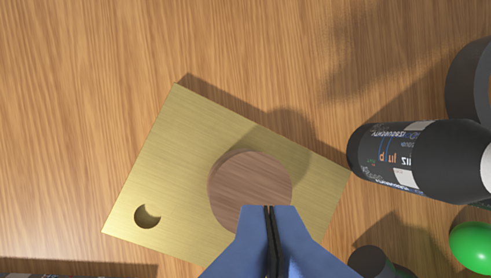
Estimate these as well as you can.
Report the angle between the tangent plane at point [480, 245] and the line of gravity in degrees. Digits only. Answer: 28
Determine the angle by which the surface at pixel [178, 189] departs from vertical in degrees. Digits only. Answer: 90
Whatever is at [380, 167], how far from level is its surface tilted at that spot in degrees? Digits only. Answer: 90
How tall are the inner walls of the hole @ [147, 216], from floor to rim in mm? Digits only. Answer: 8
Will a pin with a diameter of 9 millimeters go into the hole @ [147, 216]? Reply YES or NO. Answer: YES
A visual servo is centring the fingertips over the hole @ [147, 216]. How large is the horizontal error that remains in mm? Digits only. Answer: 61
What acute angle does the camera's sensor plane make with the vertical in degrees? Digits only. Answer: 77
